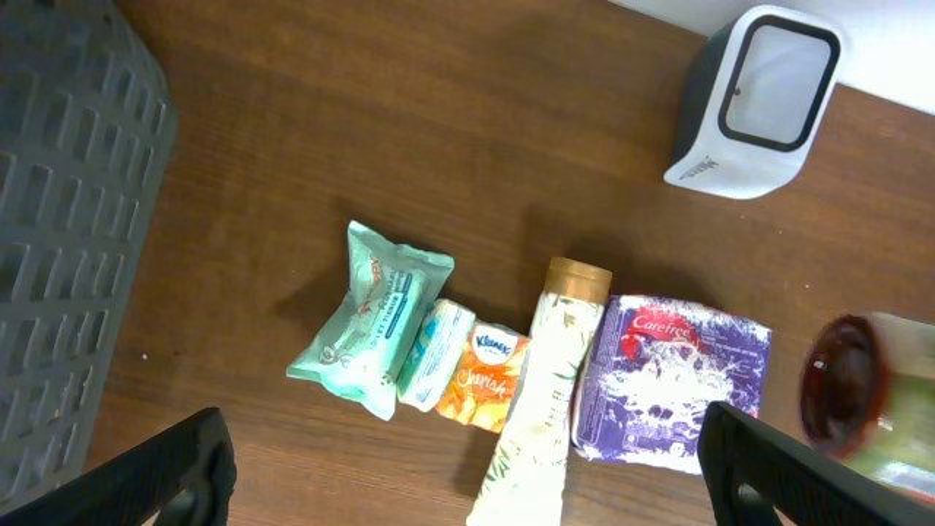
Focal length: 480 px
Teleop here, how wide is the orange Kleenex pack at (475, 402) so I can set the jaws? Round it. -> About 0.05 m.
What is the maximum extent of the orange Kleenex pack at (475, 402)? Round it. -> About 0.07 m.
